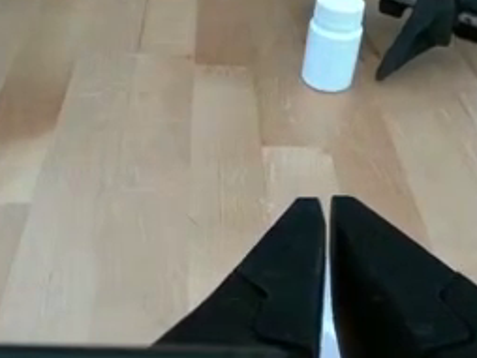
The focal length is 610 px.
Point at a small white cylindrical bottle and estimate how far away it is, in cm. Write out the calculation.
Position in the image: (335, 27)
Endpoints: (309, 37), (359, 45)
Apparent size = √((359 - 309)² + (45 - 37)²) = 51 px
True size ≈ 3.7 cm
Distance = focal length × true size / apparent size = 610 × 3.7 / 51 = 44.3 cm
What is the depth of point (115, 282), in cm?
31.4
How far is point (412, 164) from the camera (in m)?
0.408
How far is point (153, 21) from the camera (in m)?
0.532
